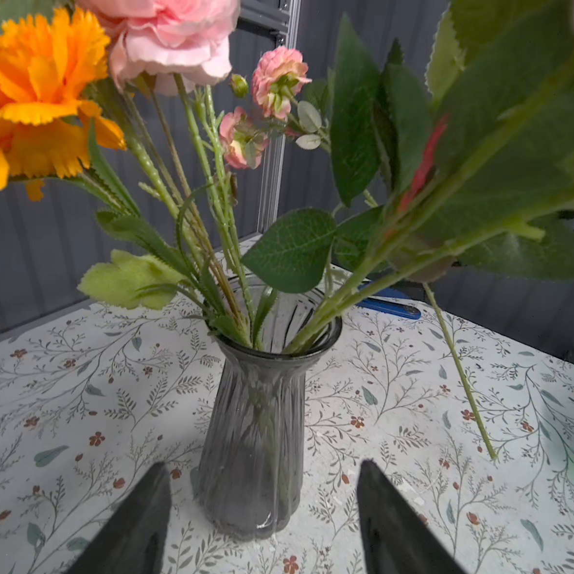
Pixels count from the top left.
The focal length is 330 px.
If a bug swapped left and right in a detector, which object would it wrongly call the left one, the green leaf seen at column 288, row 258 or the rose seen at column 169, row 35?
the green leaf
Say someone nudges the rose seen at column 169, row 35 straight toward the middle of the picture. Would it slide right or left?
right
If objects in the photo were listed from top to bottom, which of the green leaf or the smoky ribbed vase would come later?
the smoky ribbed vase
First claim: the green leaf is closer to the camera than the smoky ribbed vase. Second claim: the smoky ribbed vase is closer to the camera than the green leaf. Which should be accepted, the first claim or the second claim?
the first claim
